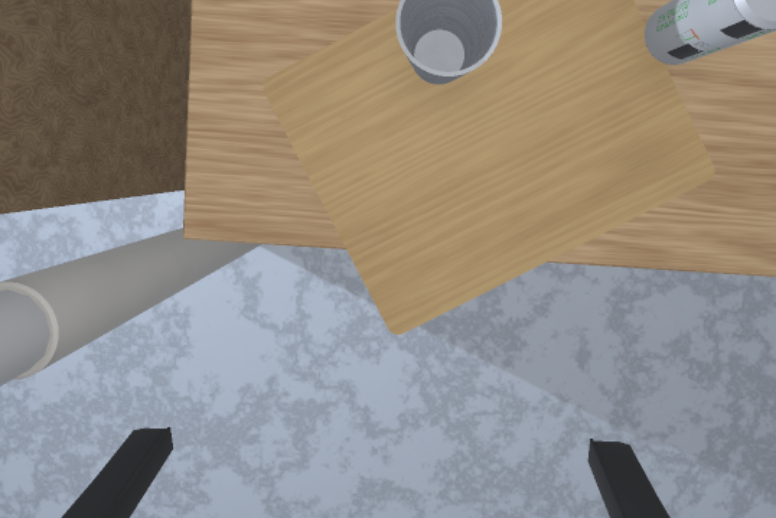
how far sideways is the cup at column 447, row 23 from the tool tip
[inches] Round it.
right: 1 in

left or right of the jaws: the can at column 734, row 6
right

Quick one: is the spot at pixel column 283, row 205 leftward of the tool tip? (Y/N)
Y

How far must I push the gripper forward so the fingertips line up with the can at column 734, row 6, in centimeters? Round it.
28 cm

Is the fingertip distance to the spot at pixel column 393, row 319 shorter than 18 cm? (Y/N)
N

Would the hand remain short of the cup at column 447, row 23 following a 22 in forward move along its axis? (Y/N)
N

